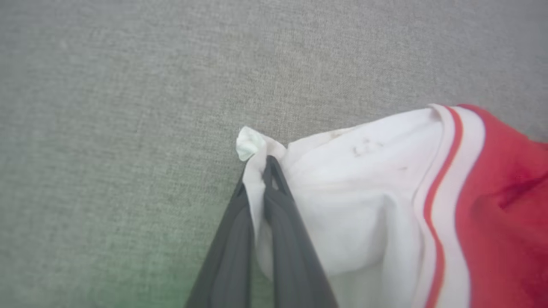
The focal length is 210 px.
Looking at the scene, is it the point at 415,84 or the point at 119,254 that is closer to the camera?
the point at 119,254

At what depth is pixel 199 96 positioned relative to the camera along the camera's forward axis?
0.111 metres

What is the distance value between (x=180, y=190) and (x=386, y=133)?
0.109 metres

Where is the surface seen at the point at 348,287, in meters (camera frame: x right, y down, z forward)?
(0.033, 0.061, 0.089)

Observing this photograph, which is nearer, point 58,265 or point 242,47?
point 58,265

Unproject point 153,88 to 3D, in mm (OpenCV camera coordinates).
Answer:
(-63, -31, 110)

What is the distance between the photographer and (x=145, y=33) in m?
0.121

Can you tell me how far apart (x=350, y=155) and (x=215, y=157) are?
67mm

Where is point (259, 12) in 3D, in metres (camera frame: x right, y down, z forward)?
(-0.009, -0.088, 0.134)

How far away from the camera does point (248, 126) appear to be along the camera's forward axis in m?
0.109

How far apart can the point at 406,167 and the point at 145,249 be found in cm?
13.2

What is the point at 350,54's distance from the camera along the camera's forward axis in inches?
5.14

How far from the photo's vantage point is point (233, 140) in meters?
0.106

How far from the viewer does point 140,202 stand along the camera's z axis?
9.4 cm

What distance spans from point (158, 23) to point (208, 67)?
0.045 meters

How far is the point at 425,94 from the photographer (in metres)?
0.127

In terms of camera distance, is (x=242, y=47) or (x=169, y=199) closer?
(x=169, y=199)

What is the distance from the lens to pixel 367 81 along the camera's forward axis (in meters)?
0.125

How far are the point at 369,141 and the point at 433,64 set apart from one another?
0.082m

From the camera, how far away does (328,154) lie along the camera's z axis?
10.6 cm

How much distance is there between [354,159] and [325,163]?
0.015 metres
